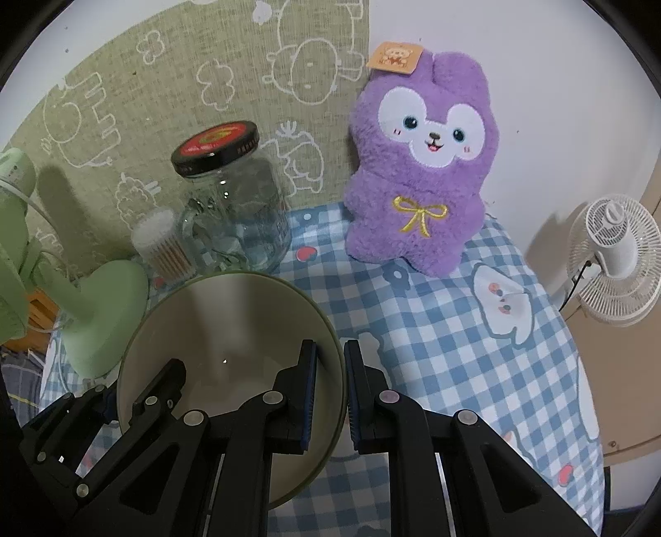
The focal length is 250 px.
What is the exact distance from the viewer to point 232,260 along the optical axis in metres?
0.213

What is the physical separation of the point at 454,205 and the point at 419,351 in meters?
0.122

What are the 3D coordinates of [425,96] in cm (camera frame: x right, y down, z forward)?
(7.5, -14.6, 14.8)

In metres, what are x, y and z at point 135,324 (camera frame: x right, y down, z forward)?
(-0.211, 0.044, 0.217)

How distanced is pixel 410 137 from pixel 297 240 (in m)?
0.160

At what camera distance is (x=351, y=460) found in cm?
14.9

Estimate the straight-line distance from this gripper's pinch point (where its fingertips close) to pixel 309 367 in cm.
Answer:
3.6

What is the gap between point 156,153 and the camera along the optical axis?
0.641 feet

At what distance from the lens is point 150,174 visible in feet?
0.696

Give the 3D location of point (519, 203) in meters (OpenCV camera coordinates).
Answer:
(0.346, -0.146, 0.348)

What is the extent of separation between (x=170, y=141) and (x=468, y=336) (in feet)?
1.120

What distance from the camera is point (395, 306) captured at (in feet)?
0.713

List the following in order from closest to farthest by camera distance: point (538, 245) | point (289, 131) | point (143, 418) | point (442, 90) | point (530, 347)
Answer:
point (143, 418) → point (442, 90) → point (530, 347) → point (289, 131) → point (538, 245)

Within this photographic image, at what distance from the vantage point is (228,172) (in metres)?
0.157

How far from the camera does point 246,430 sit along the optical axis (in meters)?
0.061

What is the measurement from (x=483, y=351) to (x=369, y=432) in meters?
0.173

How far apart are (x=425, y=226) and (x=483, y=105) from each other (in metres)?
0.127

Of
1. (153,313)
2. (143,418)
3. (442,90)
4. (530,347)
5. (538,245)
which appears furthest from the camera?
(538,245)

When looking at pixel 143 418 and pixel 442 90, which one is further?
pixel 442 90

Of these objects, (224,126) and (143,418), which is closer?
(143,418)

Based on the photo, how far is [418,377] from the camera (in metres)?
0.180

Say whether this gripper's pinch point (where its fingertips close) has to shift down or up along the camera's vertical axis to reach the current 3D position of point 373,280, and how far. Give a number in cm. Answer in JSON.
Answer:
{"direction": "up", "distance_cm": 3.9}

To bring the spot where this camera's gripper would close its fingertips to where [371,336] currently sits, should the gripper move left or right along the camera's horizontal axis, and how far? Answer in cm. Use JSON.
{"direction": "right", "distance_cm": 3.4}

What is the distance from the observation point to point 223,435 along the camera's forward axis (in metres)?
0.064

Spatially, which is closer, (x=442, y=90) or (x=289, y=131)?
(x=442, y=90)

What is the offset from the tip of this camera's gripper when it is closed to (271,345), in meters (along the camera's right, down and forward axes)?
(-0.034, -0.001, 0.013)

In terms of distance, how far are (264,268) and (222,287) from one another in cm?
10.8
